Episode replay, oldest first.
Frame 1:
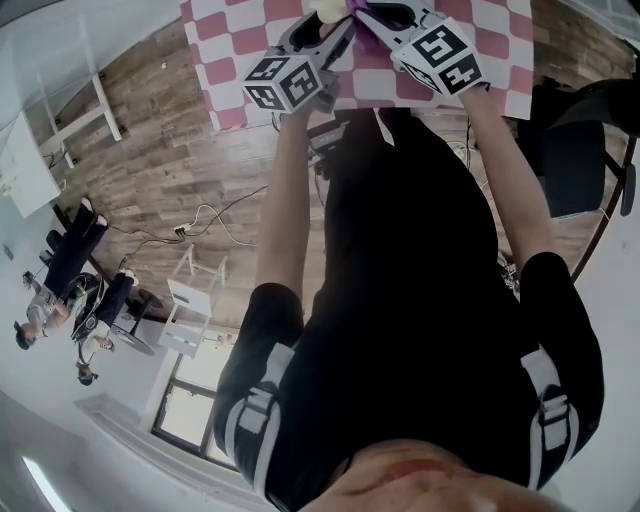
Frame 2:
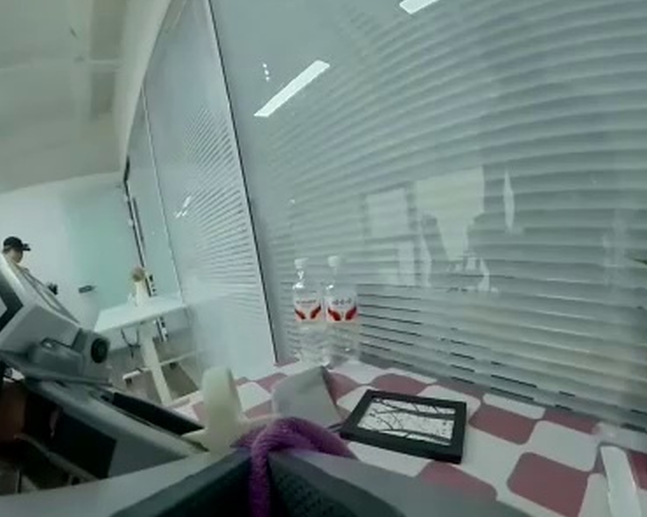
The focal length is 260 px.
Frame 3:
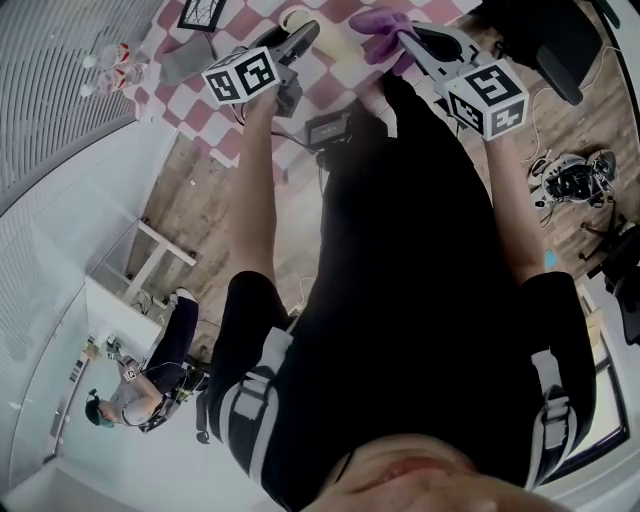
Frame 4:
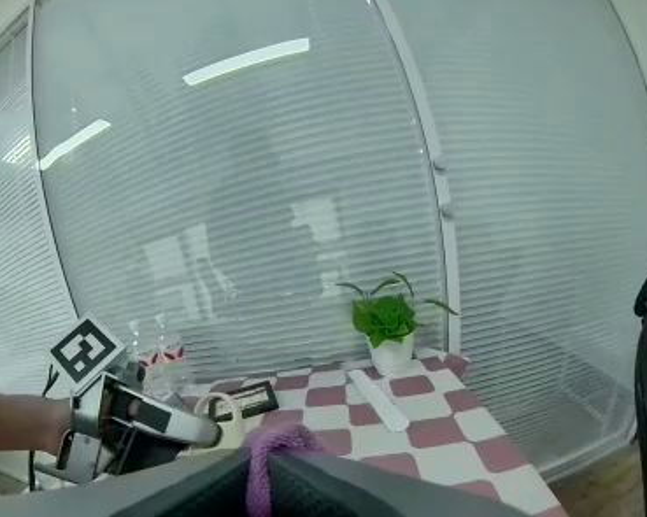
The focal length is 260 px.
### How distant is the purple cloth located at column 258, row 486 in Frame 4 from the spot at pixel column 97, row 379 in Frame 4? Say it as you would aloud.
Nineteen centimetres

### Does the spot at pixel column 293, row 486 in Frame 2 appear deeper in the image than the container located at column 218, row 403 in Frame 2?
No

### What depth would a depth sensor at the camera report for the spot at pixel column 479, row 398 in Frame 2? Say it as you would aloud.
Thirty-five centimetres

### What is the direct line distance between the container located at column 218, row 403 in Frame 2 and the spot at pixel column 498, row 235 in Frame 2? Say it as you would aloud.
Forty-two centimetres

